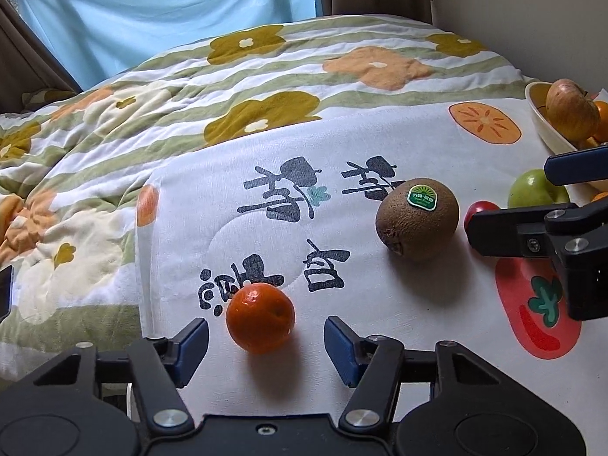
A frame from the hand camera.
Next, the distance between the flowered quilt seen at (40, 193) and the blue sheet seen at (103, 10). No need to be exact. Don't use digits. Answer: Nine hundred forty-nine millimetres
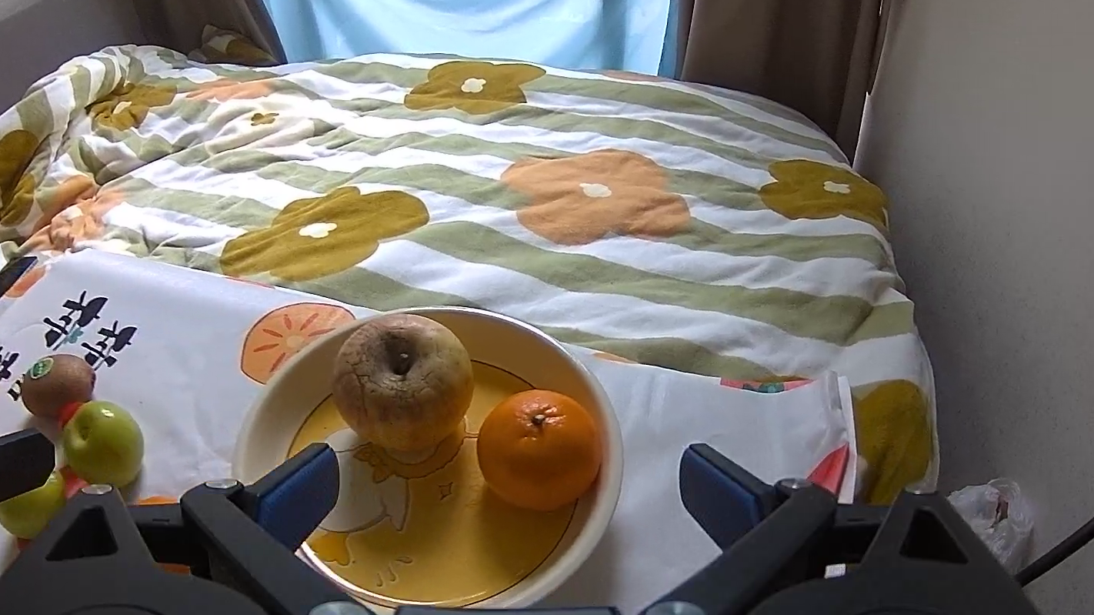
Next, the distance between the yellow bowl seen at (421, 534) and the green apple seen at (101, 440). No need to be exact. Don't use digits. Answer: One hundred ninety-one millimetres
